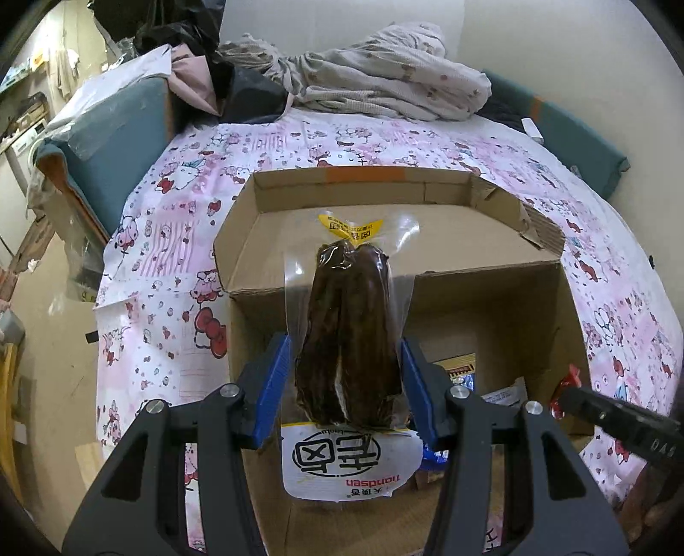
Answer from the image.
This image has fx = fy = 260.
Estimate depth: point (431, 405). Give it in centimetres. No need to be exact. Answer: It's roughly 7 centimetres from the lens.
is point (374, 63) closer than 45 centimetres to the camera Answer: No
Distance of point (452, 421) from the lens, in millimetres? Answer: About 64 millimetres.
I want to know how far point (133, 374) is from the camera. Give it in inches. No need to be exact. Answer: Around 8 inches.
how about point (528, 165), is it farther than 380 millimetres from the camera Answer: Yes
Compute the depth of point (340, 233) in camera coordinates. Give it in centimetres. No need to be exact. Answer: 13 centimetres or so.
